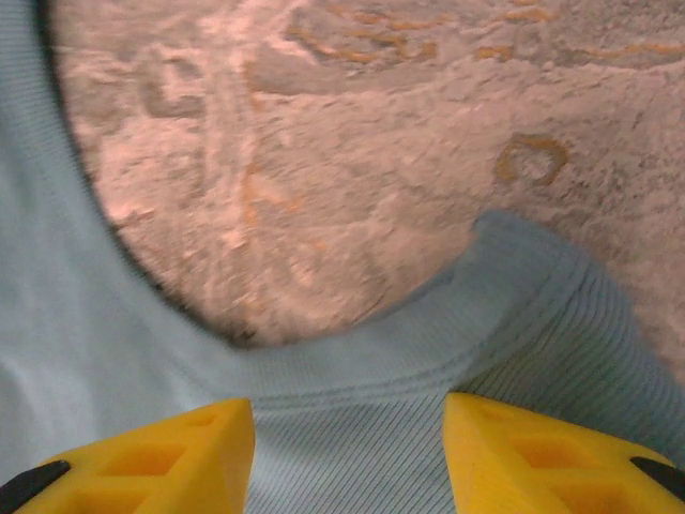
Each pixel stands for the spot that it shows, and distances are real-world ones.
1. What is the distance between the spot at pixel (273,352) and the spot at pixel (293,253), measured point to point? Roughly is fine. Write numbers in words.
three centimetres
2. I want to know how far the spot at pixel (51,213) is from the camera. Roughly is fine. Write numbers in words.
sixteen centimetres
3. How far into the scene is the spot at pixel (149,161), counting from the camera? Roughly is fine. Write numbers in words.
fourteen centimetres
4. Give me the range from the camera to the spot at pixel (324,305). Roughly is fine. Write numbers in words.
twelve centimetres
